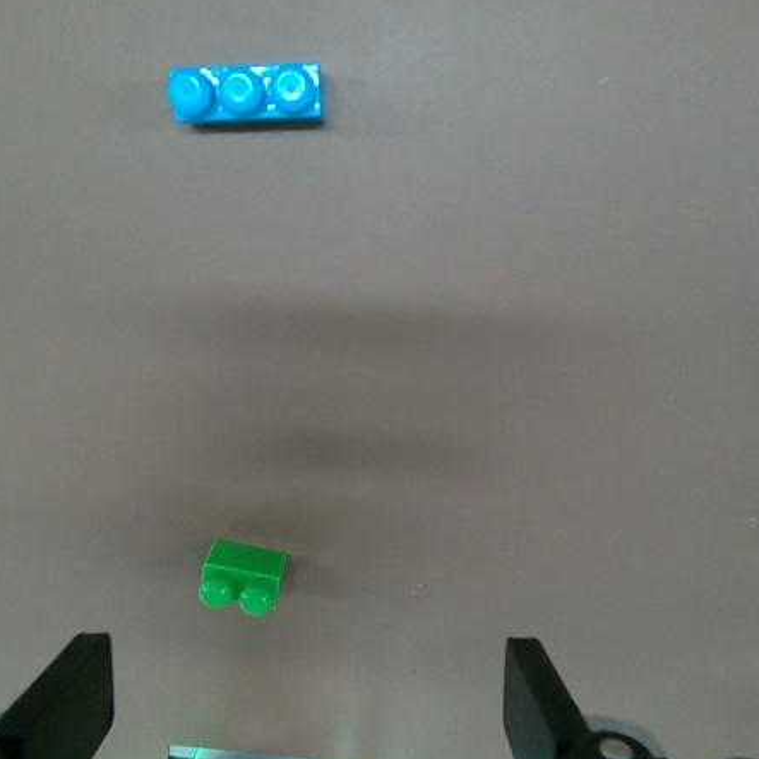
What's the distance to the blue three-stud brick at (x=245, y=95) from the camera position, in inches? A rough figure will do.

16

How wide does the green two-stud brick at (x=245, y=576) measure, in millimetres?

64

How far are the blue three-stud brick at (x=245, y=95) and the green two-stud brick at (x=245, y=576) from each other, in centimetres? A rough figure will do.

35

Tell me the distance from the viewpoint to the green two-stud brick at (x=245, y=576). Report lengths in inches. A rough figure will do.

21

